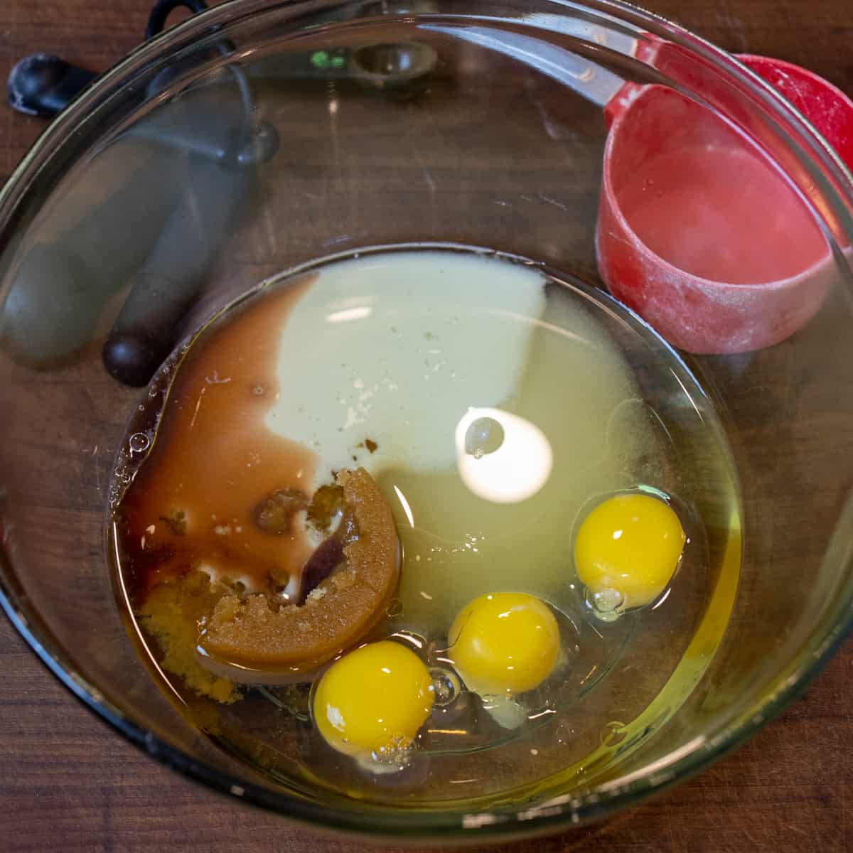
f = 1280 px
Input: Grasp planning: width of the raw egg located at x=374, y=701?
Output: 3.8 cm
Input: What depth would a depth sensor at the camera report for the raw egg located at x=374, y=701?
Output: 39.0 cm
